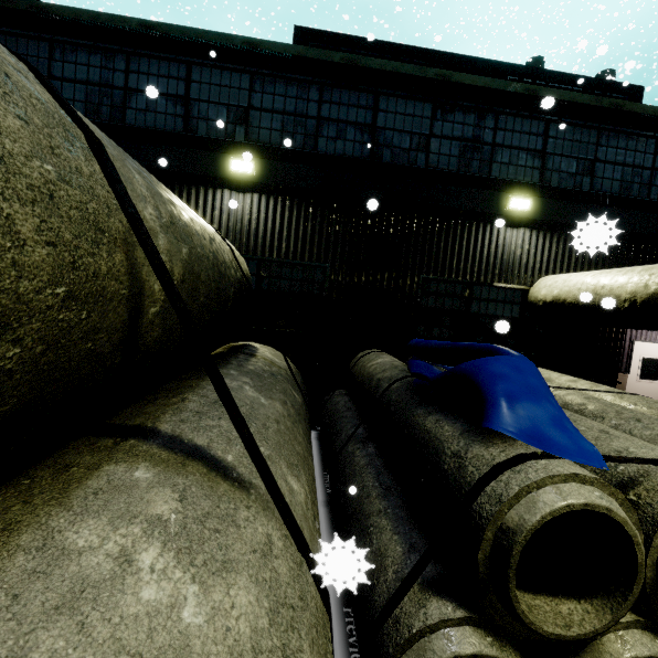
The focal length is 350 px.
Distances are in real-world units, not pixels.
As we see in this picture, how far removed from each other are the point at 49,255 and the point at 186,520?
995 mm

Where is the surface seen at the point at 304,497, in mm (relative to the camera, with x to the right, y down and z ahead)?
(-155, 1047, 2213)

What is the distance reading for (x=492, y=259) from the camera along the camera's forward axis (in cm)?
782

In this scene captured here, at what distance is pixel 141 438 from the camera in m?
1.75

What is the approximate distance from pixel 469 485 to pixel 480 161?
24.8ft

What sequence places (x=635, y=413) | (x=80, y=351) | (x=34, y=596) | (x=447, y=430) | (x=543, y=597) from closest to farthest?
1. (x=34, y=596)
2. (x=80, y=351)
3. (x=543, y=597)
4. (x=447, y=430)
5. (x=635, y=413)

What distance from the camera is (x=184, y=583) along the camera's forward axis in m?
1.06

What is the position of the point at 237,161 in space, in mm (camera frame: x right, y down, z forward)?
(-1820, -3340, 7008)

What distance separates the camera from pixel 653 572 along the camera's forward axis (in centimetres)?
221

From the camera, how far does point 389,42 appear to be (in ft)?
33.3

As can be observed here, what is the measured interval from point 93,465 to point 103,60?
8.80m

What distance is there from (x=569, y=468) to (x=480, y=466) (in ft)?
1.69

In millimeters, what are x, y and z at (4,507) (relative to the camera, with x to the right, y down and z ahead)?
(-1077, 592, 1181)

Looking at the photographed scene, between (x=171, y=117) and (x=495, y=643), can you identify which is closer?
(x=495, y=643)

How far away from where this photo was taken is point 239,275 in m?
4.51

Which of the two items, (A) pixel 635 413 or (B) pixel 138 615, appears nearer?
(B) pixel 138 615

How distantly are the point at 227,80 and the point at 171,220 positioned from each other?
6.69 meters

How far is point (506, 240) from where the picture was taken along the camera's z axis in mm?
7812

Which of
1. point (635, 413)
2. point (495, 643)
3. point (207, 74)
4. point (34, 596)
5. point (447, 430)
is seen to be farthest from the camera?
point (207, 74)

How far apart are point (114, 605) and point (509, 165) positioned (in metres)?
9.38

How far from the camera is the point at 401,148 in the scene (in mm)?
7599

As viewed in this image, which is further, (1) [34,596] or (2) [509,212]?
(2) [509,212]

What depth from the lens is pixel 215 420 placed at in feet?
7.28
